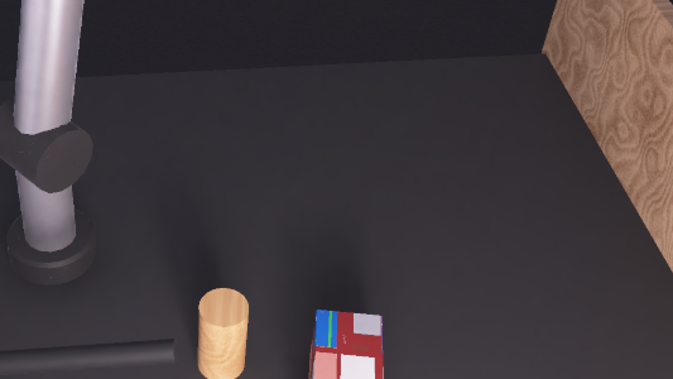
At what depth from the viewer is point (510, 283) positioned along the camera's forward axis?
1.179 metres

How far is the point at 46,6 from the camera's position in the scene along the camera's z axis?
0.906 metres

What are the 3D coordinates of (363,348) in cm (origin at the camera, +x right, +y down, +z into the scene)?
(2.5, 15.0, 99.5)

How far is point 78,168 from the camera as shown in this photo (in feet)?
3.367

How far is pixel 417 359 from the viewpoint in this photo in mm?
1088

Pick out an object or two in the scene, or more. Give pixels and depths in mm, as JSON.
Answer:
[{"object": "cylinder", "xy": [222, 334], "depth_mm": 986}]

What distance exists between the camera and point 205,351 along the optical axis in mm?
1014

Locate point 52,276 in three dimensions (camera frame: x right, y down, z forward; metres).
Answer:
(-0.302, 0.092, 1.088)

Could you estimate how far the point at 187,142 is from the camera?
1.290 metres

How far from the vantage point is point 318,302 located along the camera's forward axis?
3.699 ft

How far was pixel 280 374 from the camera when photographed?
41.49 inches
